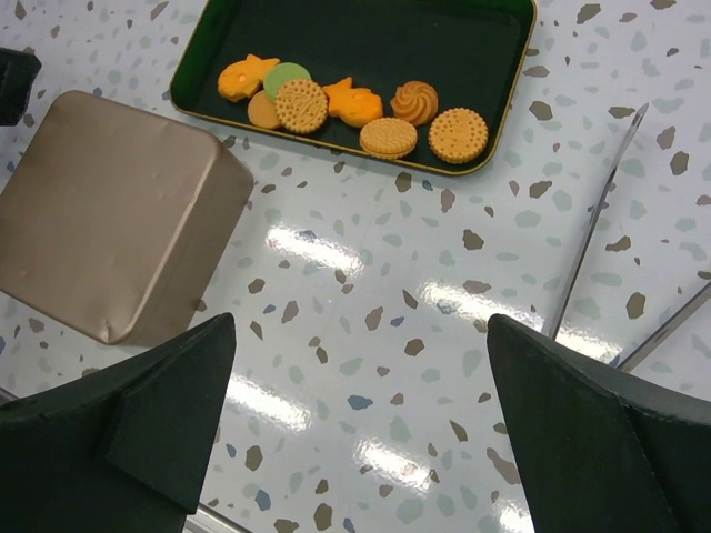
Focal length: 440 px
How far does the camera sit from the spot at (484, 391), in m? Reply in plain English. The distance from the camera to the spot at (484, 391) is 0.326m.
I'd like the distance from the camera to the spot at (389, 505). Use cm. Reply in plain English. Relative to the camera, the spot at (389, 505) sits at a depth of 32.1cm.
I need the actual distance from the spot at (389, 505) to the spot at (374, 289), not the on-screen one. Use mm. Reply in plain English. The distance of the spot at (389, 505) from the spot at (374, 289) is about 164mm.
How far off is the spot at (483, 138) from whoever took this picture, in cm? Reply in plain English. From where the picture was taken, the spot at (483, 138) is about 35.3cm away.
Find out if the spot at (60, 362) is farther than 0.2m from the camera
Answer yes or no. Yes
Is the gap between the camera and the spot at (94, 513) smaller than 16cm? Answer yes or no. Yes
